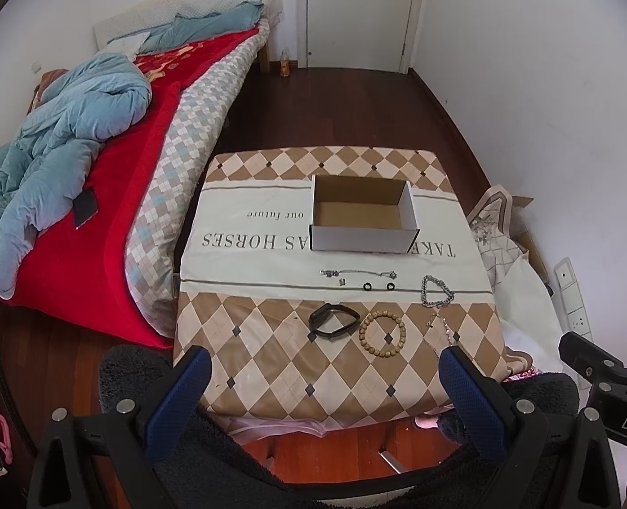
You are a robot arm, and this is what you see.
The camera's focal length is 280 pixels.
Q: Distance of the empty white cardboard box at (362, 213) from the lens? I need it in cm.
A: About 53.3 centimeters.
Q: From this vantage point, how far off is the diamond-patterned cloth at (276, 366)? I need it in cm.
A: About 38.5 centimeters.
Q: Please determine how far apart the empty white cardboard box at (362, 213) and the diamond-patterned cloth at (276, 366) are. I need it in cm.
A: About 32.5 centimeters.
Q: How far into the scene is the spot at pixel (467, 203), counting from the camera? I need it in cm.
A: About 116.1 centimeters.
